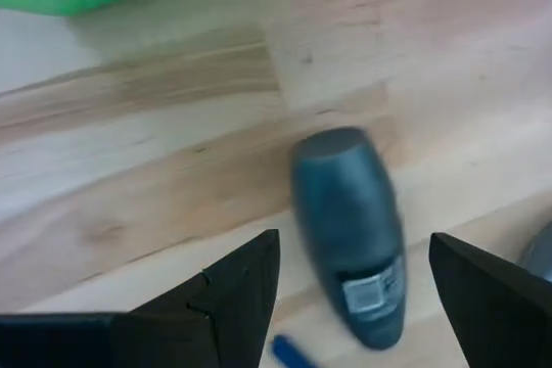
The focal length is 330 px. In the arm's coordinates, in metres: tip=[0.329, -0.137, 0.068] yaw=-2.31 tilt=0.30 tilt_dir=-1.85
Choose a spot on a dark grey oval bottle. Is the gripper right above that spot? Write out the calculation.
Dark grey oval bottle: at (341, 188)
Where the gripper would land: (337, 224)
Gap right in the picture ~ 0.002 m
Gap up in the picture ~ 0.014 m
Picture right, in the arm's axes = (cos(yaw), sin(yaw)) = (cos(-2.31), sin(-2.31)) = (-0.674, -0.739)
Picture up, in the arm's axes = (-sin(yaw), cos(yaw)) = (0.739, -0.674)
Move = gap right * picture right + gap up * picture up = 0.002 * (-0.674, -0.739) + 0.014 * (0.739, -0.674) = (0.009, -0.011) m
Target = tip + move = (0.329, -0.137) + (0.009, -0.011) = (0.338, -0.148) m
Distance to move = sqrt(0.009**2 + (-0.011)**2) = 0.014 m
Lined up (within 0.02 m)? 0.014 < 0.02, so yes
